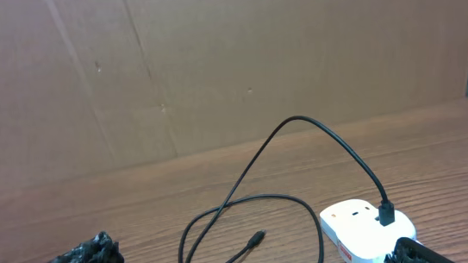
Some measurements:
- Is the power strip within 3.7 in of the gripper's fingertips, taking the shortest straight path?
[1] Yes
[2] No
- 2
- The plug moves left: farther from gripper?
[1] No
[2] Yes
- 1
